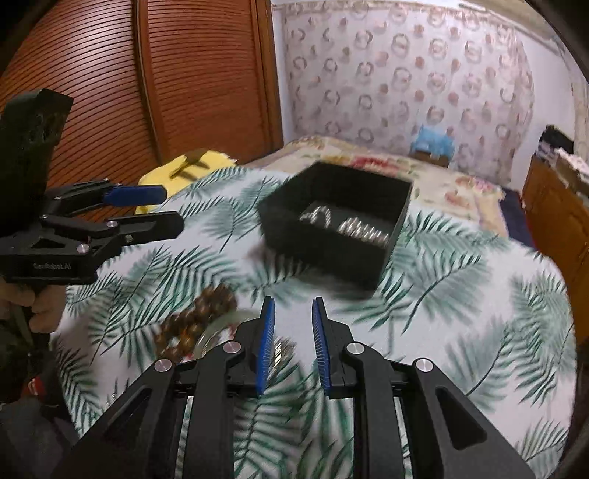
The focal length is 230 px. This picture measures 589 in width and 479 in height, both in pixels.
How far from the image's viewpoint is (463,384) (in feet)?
0.373

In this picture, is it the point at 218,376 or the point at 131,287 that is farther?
the point at 131,287

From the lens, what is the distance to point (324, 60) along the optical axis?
1.524 metres

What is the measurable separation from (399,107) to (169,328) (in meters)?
2.114

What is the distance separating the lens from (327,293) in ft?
0.652

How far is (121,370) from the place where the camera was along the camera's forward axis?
0.143 metres

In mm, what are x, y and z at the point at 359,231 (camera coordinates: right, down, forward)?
(70, -19, 234)

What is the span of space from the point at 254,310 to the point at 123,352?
143 mm

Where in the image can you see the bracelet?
[194,321]

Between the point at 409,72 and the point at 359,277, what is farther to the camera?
the point at 409,72

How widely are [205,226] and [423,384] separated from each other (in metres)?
0.303

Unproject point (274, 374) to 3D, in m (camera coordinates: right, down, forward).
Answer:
(-0.014, 0.092, 0.148)

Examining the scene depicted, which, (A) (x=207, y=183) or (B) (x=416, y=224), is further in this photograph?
(A) (x=207, y=183)

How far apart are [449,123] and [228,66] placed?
1.726m

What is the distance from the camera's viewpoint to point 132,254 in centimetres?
27.0

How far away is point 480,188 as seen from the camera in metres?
0.887

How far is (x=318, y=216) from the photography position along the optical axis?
279 millimetres

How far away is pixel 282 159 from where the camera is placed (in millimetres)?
1094
